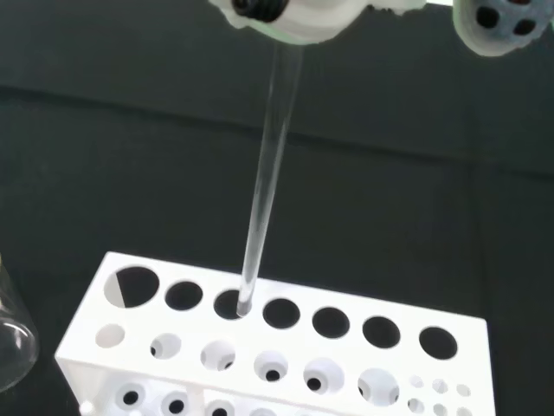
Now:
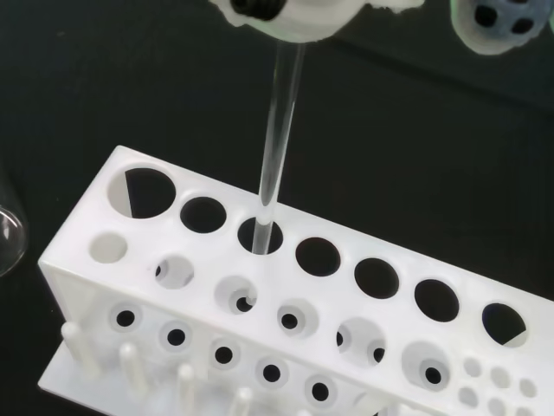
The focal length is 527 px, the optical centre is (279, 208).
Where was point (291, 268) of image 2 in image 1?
[260, 326]
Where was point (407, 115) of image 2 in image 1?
[348, 183]
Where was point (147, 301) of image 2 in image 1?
[145, 373]
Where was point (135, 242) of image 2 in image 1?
[130, 327]
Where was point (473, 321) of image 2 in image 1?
[412, 344]
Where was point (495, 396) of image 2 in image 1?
[438, 402]
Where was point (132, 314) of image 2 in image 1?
[135, 393]
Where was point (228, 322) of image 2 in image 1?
[214, 379]
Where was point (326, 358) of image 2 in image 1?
[298, 394]
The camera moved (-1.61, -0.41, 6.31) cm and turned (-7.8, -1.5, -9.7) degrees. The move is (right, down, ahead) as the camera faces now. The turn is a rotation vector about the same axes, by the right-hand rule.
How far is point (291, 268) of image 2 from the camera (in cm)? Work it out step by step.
In image 1: (260, 326)
Lens distortion: small
Corrected for the turn = (260, 326) rotated by (7.8, 1.5, 9.7) degrees = (261, 249)
Shift in x = 261 - 291 = -30 px
Pixels from centre = 261 - 279 = -18 px
Depth = (focal length * move right - pixels from centre * move ahead) / shift = (527 * (-1.61) - (-18) * 6.31) / (-30) = (-848.47 - (-113.58)) / (-30) = -734.89 / (-30) = 24.5 cm
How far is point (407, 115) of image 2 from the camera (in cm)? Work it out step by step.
In image 1: (348, 183)
Lens distortion: small
Corrected for the turn = (348, 183) rotated by (7.8, 1.5, 9.7) degrees = (373, 124)
Shift in x = 373 - 407 = -34 px
Pixels from centre = 373 - 279 = 94 px
Depth = (focal length * move right - pixels from centre * move ahead) / shift = (527 * (-1.61) - 94 * 6.31) / (-34) = (-848.47 - 593.14) / (-34) = -1441.61 / (-34) = 42.4 cm
